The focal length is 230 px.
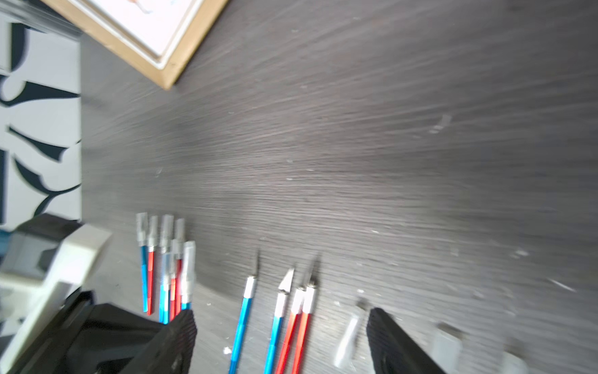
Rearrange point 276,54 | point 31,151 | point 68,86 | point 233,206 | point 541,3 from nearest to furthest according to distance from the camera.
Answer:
point 541,3
point 276,54
point 233,206
point 31,151
point 68,86

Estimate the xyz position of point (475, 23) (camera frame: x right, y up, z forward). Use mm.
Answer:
(95, 83, 130)

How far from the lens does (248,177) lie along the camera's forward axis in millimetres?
227

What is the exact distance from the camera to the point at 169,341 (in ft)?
0.222

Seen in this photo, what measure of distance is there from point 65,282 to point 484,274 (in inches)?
9.96

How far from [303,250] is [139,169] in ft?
1.098

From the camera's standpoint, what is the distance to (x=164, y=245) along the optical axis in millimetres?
298

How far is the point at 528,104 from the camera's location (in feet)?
0.389

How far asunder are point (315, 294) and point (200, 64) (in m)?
0.272

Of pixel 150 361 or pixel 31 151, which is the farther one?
pixel 31 151

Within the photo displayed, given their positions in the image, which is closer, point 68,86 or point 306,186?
point 306,186

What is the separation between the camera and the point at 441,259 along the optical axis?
13.8 centimetres

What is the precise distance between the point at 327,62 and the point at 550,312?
0.609ft

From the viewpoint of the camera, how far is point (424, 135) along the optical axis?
0.143 metres

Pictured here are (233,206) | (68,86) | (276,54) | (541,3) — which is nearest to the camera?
(541,3)

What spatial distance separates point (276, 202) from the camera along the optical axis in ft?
0.679

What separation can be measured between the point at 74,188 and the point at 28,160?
0.105 metres

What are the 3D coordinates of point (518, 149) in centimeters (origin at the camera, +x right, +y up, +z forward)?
(11.0, 1.7, 12.0)

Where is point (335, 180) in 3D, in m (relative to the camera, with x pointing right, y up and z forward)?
(0.027, 0.004, 0.175)

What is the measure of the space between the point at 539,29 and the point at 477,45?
2.3 cm

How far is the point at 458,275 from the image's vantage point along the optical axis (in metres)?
0.133

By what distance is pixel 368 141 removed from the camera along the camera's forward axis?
0.161m

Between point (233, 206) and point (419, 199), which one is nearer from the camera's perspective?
point (419, 199)
